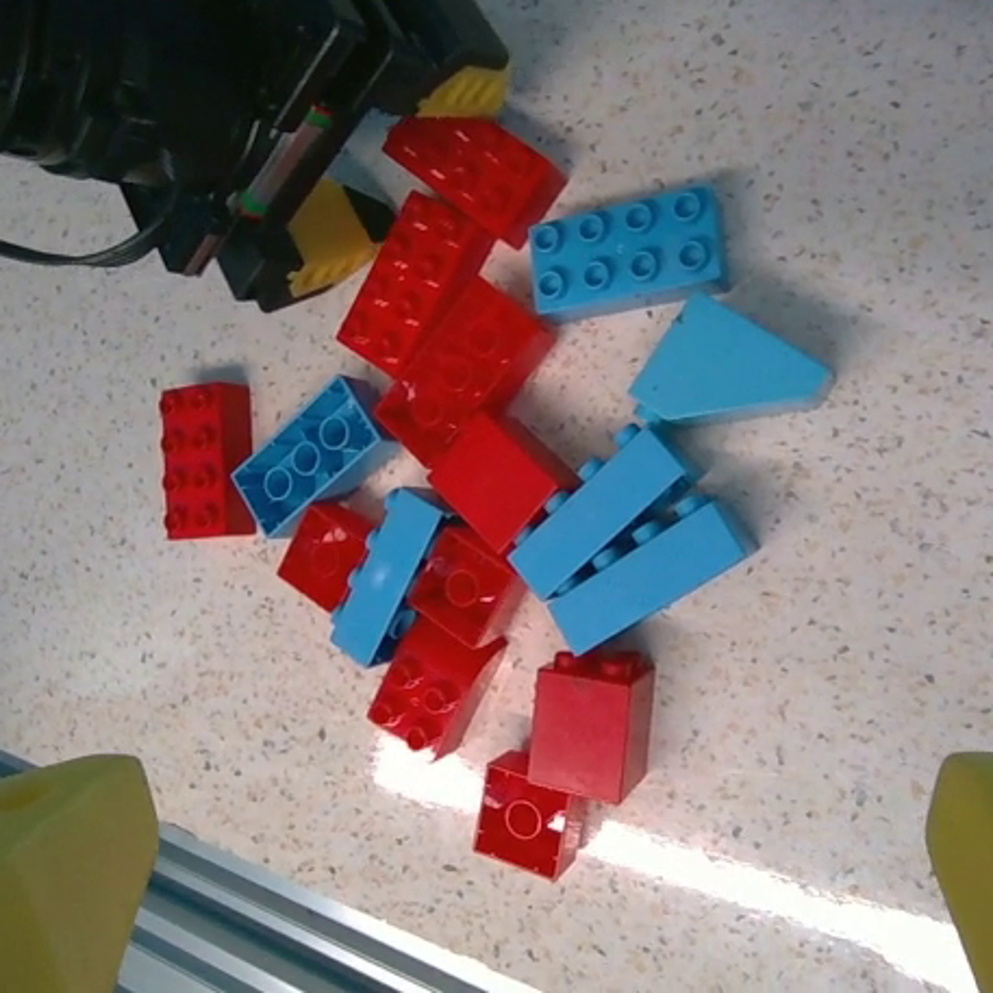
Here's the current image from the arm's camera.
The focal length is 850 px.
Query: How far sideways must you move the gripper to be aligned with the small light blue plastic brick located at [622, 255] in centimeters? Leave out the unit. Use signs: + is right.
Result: +2.9
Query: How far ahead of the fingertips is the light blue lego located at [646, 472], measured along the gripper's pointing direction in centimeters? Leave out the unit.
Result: 17.0
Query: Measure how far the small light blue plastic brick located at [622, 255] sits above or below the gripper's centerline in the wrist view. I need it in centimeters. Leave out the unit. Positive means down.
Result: -1.4
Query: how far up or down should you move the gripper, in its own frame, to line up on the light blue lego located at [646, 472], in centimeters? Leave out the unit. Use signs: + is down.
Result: +4.2
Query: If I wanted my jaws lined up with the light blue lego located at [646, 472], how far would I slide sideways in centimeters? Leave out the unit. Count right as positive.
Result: +3.5
